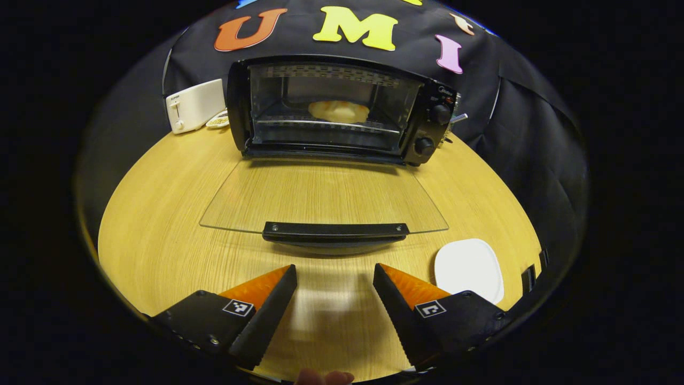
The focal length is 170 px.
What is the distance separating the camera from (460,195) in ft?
0.849

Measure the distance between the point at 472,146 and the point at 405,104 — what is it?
0.859 metres

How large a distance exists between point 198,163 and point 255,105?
0.533 ft

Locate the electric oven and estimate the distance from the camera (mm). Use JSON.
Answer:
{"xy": [342, 109], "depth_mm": 219}

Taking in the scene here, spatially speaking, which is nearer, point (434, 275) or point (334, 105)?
point (434, 275)

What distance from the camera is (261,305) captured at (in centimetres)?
7.4

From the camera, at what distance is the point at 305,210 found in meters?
0.197

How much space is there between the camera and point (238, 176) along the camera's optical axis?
0.220m

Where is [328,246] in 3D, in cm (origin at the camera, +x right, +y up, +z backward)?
(-1.0, -5.0, -14.4)

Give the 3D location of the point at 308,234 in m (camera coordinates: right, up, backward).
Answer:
(-0.027, -0.036, -0.137)

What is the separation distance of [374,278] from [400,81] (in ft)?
0.927

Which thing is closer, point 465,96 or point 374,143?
point 374,143

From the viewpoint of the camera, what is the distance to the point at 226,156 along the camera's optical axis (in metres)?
0.250

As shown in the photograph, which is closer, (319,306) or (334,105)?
(319,306)

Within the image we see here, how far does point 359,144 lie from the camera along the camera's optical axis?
10.01 inches

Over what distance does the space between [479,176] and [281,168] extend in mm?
466

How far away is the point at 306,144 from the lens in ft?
0.788

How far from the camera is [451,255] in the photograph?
161mm
